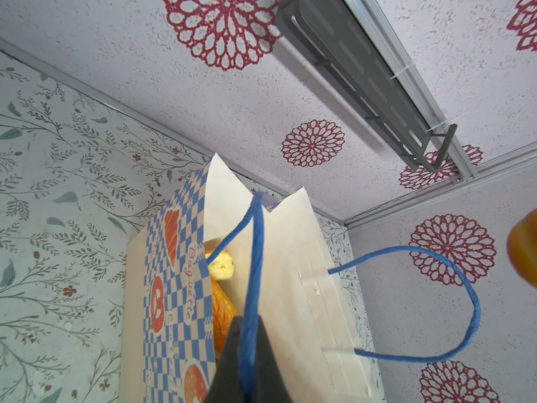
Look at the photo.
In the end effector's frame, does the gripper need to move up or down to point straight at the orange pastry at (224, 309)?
down

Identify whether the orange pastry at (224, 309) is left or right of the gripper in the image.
left

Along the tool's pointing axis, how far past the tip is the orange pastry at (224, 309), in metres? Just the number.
0.143

